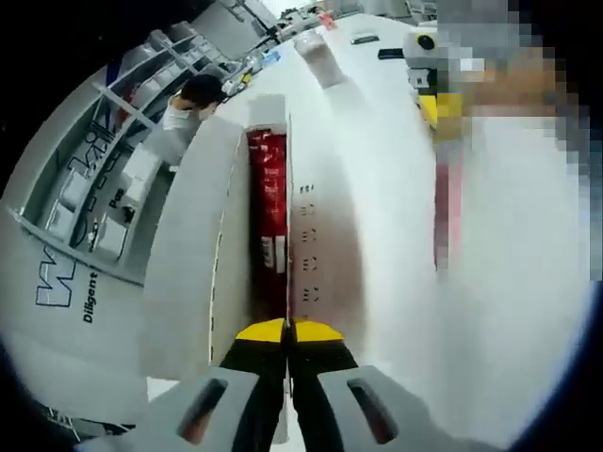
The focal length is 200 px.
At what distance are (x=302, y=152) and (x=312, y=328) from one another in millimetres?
326

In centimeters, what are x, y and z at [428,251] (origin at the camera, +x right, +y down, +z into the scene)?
(14.8, 2.6, 18.4)

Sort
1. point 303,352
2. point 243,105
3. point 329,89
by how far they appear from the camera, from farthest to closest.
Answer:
1. point 243,105
2. point 329,89
3. point 303,352

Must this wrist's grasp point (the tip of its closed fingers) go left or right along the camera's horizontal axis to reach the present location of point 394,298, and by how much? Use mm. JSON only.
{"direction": "right", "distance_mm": 110}

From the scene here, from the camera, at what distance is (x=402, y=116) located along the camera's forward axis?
262 mm

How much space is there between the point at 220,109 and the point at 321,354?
44.28 inches

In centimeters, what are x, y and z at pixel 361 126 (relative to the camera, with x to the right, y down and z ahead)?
(11.6, -17.7, 30.2)

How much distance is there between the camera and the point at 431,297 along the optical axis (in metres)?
0.164

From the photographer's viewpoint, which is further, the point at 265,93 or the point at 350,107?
the point at 265,93

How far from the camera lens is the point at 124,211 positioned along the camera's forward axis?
1337 mm

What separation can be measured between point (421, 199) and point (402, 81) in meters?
0.295

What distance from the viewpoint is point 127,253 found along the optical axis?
48.80 inches

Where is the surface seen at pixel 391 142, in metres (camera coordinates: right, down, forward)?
(0.147, -0.130, 0.259)

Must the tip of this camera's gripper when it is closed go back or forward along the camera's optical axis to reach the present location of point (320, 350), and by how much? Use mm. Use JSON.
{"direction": "back", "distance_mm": 51}

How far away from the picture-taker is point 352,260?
0.760 feet

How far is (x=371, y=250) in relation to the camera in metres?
0.223

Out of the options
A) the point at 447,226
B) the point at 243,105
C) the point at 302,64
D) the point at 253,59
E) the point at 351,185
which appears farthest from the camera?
the point at 253,59

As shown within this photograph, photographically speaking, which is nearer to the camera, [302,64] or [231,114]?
[302,64]

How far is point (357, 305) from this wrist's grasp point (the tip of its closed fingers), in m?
0.117

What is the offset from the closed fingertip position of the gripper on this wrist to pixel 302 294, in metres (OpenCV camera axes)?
(0.013, 0.036, 0.125)

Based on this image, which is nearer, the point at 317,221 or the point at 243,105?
the point at 317,221

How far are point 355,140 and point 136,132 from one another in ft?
9.234

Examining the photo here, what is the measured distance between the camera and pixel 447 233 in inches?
6.96

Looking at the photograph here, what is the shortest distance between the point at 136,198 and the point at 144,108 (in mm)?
1238

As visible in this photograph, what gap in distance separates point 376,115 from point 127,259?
1889 millimetres

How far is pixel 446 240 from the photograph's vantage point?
17.5cm

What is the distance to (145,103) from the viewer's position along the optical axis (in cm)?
154.1
